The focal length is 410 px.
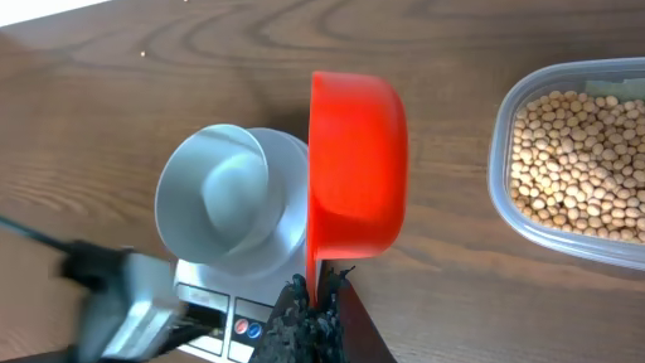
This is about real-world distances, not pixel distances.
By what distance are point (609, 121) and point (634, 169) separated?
0.033 metres

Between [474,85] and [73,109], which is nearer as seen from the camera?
[474,85]

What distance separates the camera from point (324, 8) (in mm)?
449

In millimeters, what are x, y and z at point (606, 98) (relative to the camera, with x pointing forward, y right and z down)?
(264, 180, -53)

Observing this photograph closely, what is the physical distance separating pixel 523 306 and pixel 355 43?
0.282 meters

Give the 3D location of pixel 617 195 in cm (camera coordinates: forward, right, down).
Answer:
(24.6, 17.4, 0.8)

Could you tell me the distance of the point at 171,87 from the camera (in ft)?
1.715

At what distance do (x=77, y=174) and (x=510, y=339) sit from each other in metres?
0.557

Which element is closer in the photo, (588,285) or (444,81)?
(588,285)

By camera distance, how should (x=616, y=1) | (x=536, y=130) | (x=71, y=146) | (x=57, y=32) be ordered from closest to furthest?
(x=536, y=130)
(x=616, y=1)
(x=71, y=146)
(x=57, y=32)

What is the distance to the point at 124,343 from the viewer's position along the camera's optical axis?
215 millimetres

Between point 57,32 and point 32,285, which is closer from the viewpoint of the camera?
point 32,285

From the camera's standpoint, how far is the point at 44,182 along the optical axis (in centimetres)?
58.7

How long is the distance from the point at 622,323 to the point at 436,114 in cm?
19.8

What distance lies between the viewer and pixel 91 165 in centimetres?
55.0

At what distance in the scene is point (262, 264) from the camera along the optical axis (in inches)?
13.97

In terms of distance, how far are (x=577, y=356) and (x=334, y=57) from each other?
12.80 inches

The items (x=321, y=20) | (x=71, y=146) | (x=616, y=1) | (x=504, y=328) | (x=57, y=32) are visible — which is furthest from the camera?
(x=57, y=32)

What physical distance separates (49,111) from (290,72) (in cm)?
44.9

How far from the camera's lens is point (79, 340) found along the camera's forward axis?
0.744 feet

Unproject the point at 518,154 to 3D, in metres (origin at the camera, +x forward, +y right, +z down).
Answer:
(0.269, 0.127, -0.018)

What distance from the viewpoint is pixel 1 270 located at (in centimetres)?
57.2

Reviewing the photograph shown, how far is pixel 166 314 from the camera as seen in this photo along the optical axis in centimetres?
21.5
